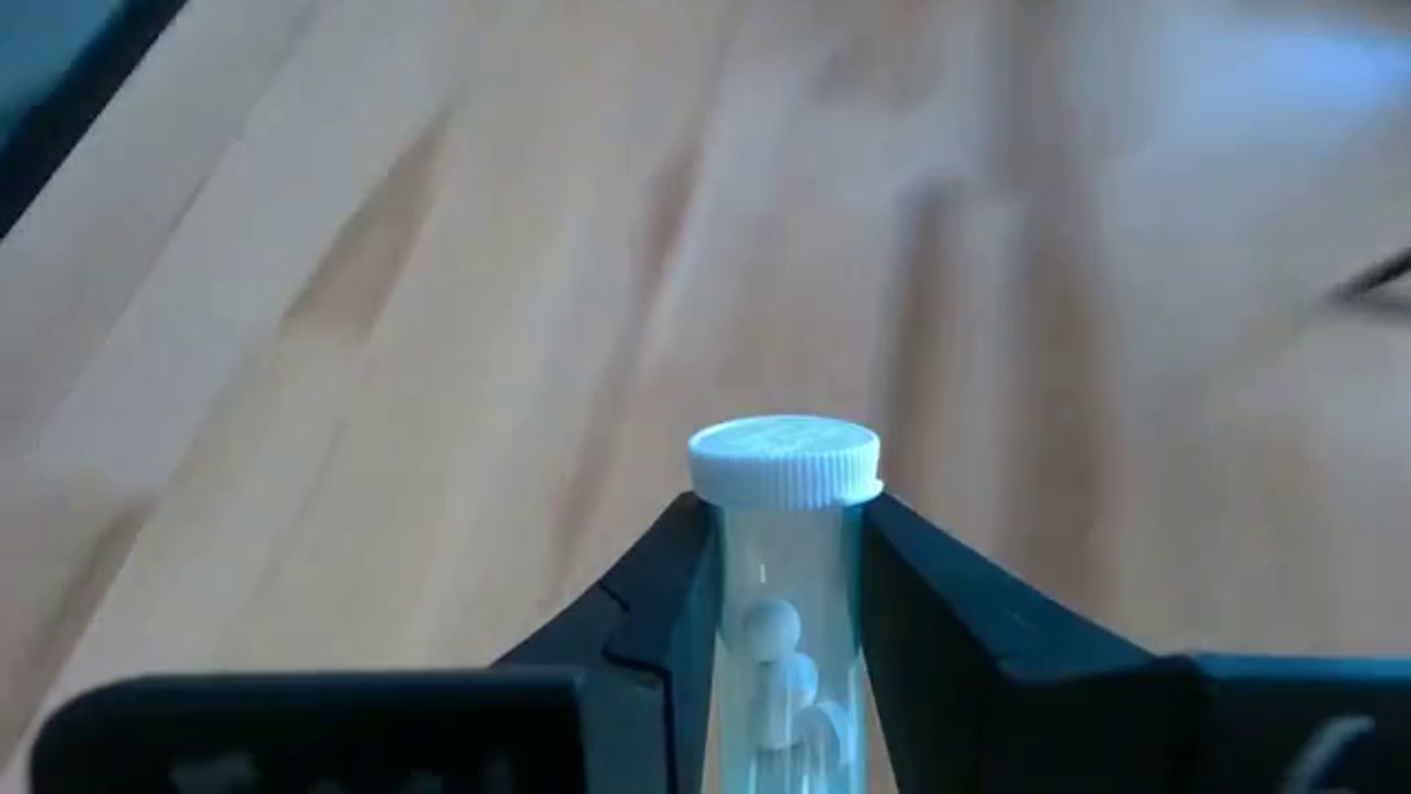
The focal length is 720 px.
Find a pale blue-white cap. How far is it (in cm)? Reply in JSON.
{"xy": [785, 462], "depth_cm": 9.2}
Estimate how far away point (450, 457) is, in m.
0.235
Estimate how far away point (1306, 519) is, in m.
0.259
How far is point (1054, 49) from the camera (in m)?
0.343
